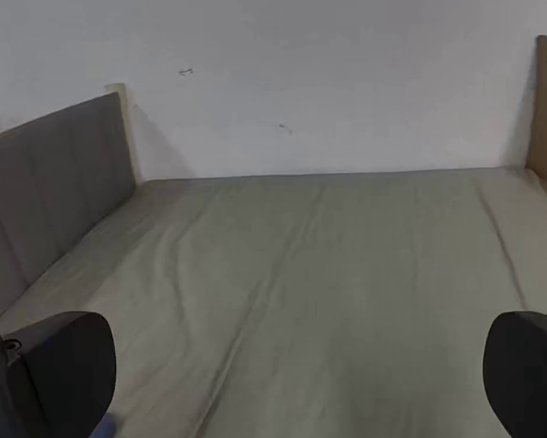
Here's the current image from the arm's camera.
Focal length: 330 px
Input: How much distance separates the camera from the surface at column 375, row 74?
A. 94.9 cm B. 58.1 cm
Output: A
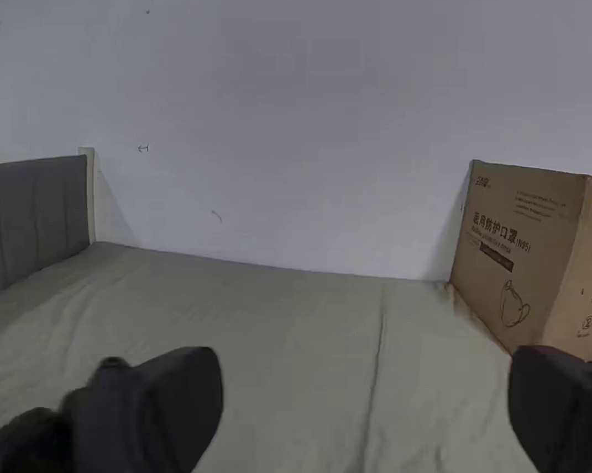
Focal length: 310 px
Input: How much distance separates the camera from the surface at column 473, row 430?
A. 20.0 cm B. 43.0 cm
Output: B
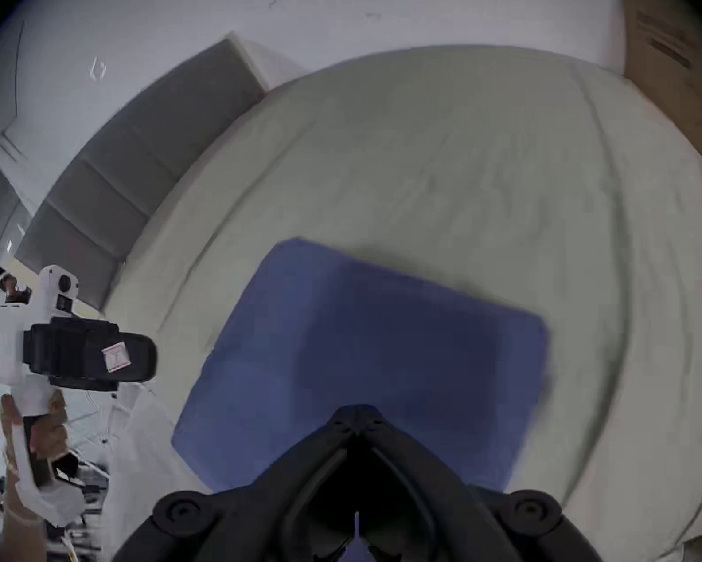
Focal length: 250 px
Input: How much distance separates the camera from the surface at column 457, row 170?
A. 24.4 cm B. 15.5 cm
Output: A
